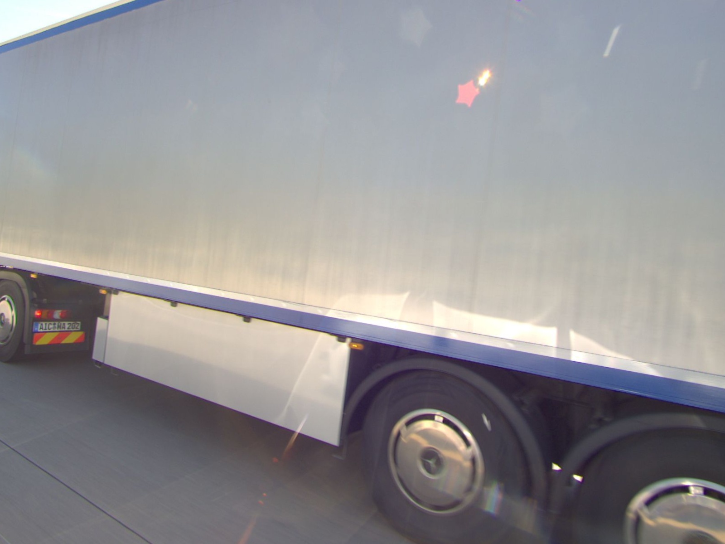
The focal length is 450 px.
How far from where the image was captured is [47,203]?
476 cm

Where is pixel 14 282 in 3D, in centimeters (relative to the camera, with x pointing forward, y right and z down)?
(598, -461, 13)

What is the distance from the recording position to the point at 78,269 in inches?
182

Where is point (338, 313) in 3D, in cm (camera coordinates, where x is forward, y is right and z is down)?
(296, -16, 27)

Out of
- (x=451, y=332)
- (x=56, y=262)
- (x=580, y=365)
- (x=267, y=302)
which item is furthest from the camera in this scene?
(x=56, y=262)

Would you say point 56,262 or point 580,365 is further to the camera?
point 56,262

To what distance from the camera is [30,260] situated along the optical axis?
17.1ft

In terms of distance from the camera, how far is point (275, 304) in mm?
3227

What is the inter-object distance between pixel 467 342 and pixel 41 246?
4.66 metres

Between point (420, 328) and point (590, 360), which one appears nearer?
point (590, 360)

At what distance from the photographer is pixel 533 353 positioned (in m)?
2.21

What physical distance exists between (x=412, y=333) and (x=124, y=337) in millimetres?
3834

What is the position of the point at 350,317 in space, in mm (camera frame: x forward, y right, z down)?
(2877, -74, 284)

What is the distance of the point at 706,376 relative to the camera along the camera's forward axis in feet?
6.25

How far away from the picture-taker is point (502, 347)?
7.57 ft

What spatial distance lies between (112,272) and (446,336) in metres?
3.46

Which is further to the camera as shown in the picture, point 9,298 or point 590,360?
point 9,298

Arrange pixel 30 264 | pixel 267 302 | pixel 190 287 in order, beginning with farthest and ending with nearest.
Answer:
pixel 30 264 → pixel 190 287 → pixel 267 302

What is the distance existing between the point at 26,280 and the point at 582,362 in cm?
759

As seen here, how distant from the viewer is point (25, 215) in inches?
207

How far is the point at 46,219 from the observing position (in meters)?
5.02

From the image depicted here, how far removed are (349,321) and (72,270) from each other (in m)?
3.47

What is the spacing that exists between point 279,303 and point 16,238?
13.6 feet
